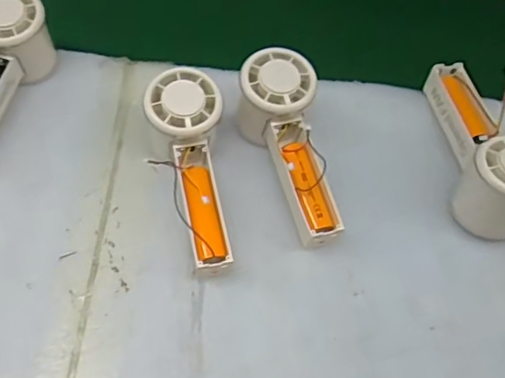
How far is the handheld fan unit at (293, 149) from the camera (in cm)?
41.3
